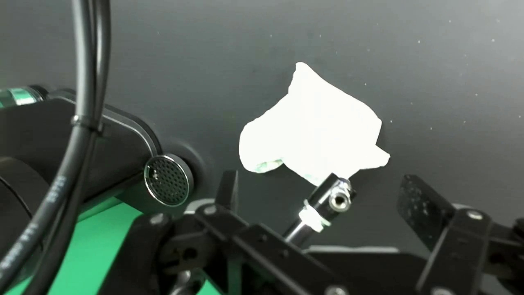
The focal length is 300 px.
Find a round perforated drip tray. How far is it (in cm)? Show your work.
Pixel: (168, 179)
Opposite edges: (160, 155), (177, 205)
Span in the image = √((177 - 160)² + (205 - 155)²) = 53 px
Real span ≈ 9.1 cm
Distance from the camera = focal length × real span / span in the image = 300 × 9.1 / 53 = 51.5 cm
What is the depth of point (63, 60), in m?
0.541
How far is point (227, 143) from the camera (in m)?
0.475
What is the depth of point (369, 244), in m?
0.444
